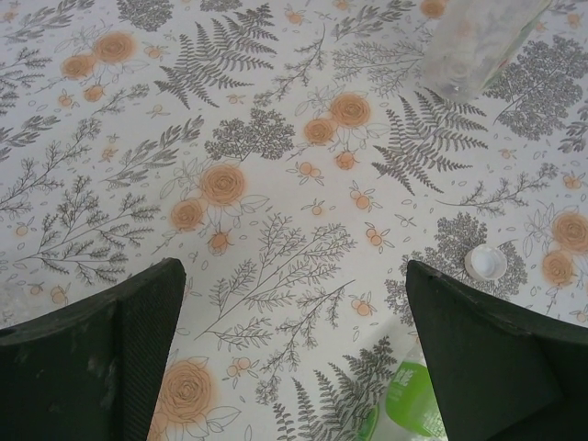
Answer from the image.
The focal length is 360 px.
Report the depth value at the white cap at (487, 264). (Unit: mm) 307 millimeters
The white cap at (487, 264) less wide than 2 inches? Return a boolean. true
